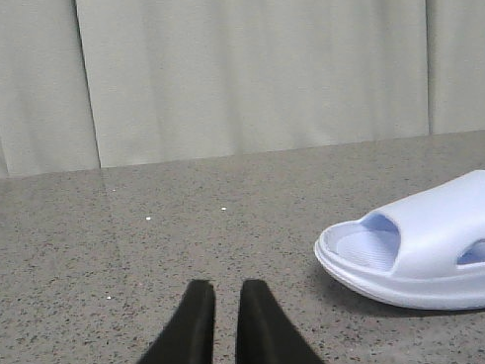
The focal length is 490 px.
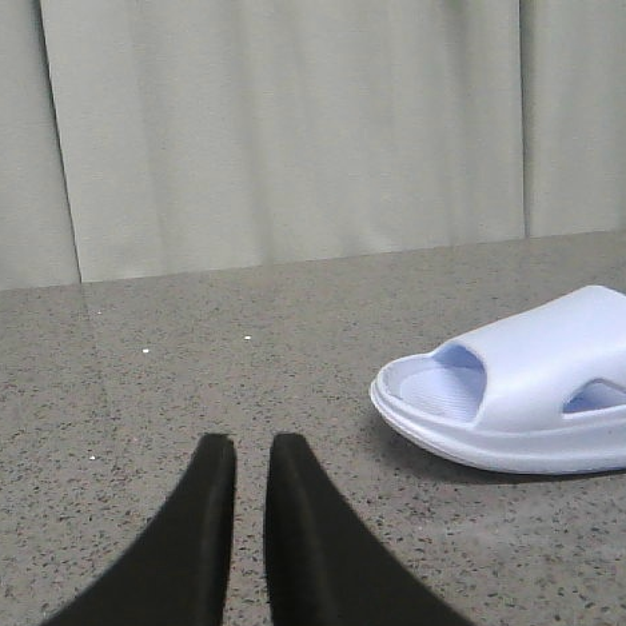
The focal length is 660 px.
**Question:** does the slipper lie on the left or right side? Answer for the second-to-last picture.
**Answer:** Right.

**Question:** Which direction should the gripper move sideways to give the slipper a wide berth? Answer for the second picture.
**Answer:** Left.

